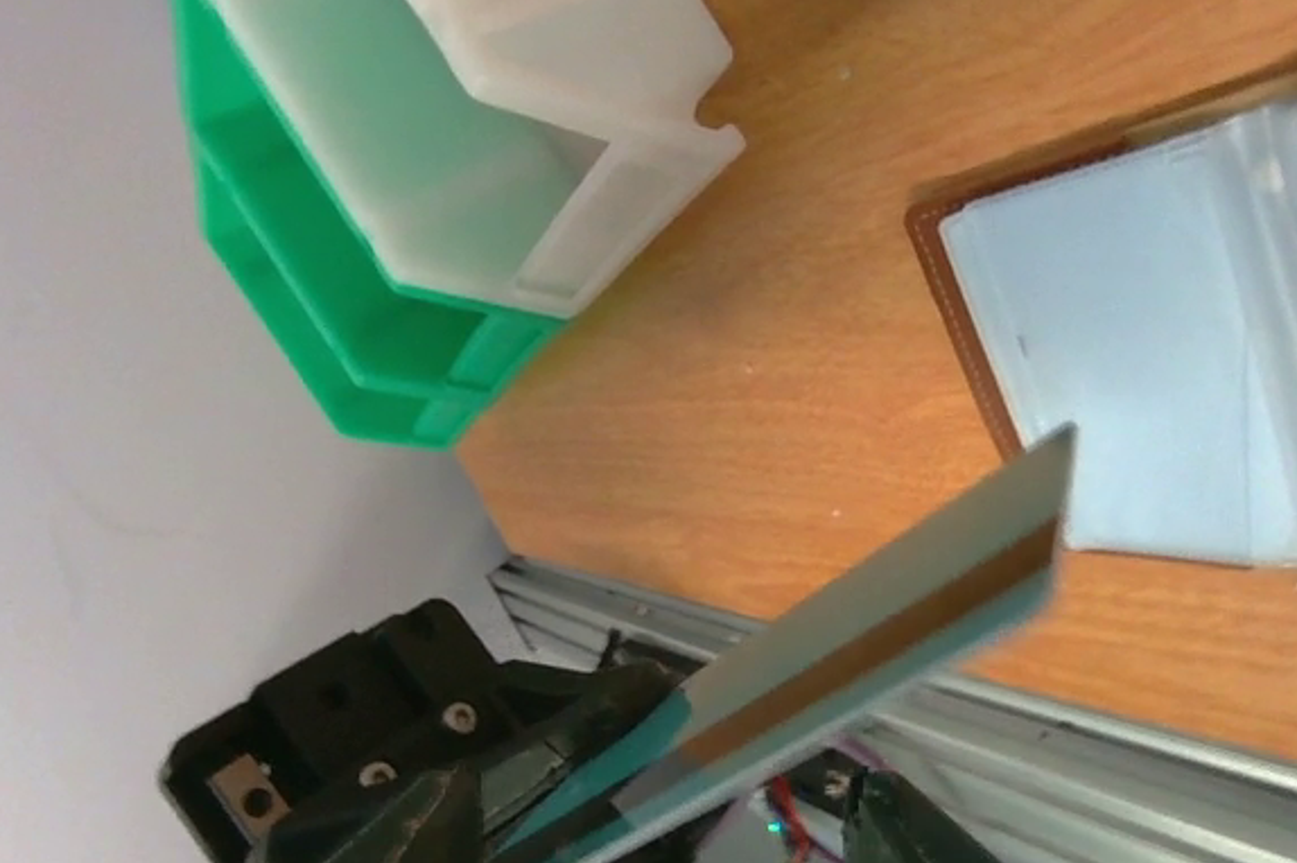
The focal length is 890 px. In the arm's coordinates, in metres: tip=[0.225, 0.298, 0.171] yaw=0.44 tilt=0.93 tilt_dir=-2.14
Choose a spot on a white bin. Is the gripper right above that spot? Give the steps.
White bin: at (570, 123)
Going straight down, the gripper lands at: (1295, 259)
Error right in the image ≈ -0.140 m
Error up in the image ≈ -0.011 m (measured parallel to the ground, though from here the point appears above the landing spot)
Image right, in the arm's axes = (cos(yaw), sin(yaw)) = (cos(0.44), sin(0.44)) = (0.905, 0.426)
Image up, in the arm's axes = (-sin(yaw), cos(yaw)) = (-0.426, 0.905)
Move = error right × image right + error up × image up = -0.140 × (0.905, 0.426) + (-0.011) × (-0.426, 0.905) = (-0.122, -0.070) m
New position = tip + move = (0.225, 0.298) + (-0.122, -0.070) = (0.103, 0.228) m
Length of the move = √((-0.122)² + (-0.070)²) = 0.141 m
Lined up (within 0.02 m)? 0.141 ≥ 0.02, so no
